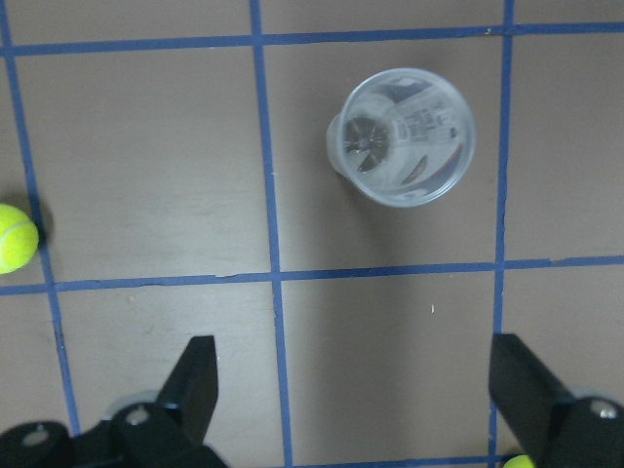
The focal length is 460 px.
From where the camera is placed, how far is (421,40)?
441 millimetres

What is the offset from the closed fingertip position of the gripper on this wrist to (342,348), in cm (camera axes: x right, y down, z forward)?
(1.4, 9.0, 34.6)

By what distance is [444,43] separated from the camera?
0.442 m

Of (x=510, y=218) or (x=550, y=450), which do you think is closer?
(x=550, y=450)

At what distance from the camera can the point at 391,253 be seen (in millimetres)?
484

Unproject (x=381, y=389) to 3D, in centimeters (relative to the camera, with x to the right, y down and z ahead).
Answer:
(7.0, 17.8, 51.6)

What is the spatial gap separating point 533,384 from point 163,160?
419mm

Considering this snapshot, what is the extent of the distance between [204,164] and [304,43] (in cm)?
15.4

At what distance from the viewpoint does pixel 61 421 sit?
0.515 metres

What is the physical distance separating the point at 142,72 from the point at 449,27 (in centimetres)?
30.0

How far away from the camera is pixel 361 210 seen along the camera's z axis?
1.554 feet

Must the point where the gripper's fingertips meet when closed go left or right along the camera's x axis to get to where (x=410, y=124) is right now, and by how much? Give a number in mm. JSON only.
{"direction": "right", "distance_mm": 66}

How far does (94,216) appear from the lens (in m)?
0.468

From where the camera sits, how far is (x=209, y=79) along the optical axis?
0.444 metres

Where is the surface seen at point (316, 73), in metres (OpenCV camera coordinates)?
(-0.004, -0.155, 0.445)

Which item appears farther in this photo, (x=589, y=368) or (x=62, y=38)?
(x=589, y=368)

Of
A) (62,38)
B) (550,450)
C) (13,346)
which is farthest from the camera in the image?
(13,346)

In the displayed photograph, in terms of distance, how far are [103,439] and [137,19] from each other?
43.4 centimetres

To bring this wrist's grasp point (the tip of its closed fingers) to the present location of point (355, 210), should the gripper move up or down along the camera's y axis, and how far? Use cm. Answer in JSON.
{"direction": "up", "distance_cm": 6.2}

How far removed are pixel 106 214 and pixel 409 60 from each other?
0.341 meters

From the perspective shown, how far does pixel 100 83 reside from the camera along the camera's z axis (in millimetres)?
442

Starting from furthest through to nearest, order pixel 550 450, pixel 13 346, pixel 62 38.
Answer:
pixel 13 346
pixel 62 38
pixel 550 450

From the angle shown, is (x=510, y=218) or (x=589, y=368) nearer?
(x=510, y=218)

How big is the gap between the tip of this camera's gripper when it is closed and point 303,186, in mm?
321

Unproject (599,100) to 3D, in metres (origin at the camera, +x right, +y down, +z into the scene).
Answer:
(0.280, -0.132, 0.456)

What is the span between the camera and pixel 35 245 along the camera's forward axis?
453 millimetres

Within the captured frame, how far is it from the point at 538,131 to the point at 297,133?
0.244 metres
